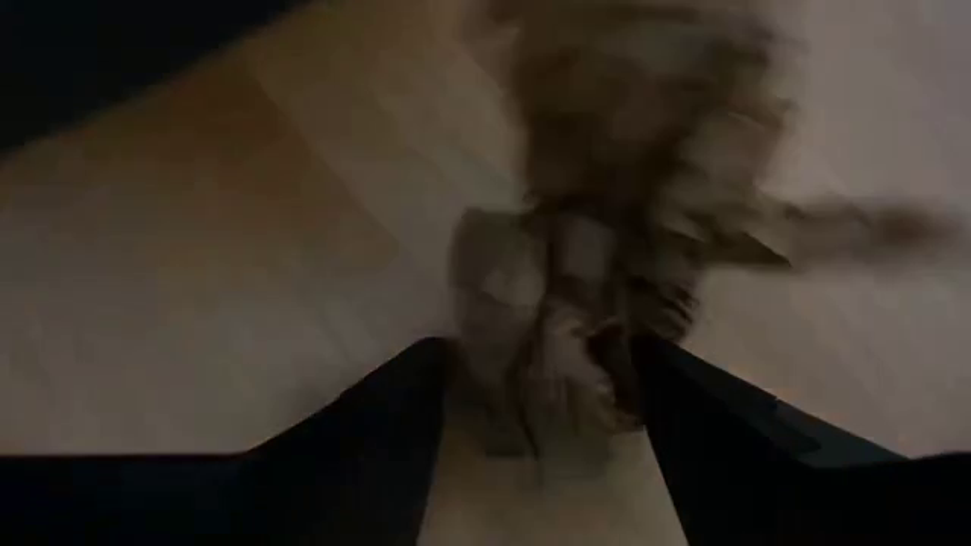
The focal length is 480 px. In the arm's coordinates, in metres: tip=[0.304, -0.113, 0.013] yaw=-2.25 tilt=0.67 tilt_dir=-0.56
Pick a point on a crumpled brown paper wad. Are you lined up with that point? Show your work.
Crumpled brown paper wad: at (584, 325)
Spot straight below the gripper: (537, 358)
Offset right in the image ~ 0.009 m
Offset up in the image ~ 0.005 m
Image right, in the arm's axes = (cos(yaw), sin(yaw)) = (cos(-2.25), sin(-2.25)) = (-0.628, -0.778)
Image up, in the arm's axes = (-sin(yaw), cos(yaw)) = (0.778, -0.628)
Move = offset right * image right + offset up * image up = 0.009 * (-0.628, -0.778) + 0.005 * (0.778, -0.628) = (-0.002, -0.010) m
New position = tip + move = (0.304, -0.113) + (-0.002, -0.010) = (0.302, -0.123) m
Length of the move = sqrt((-0.002)**2 + (-0.010)**2) = 0.010 m
Lined up (within 0.02 m)? 0.010 < 0.02, so yes
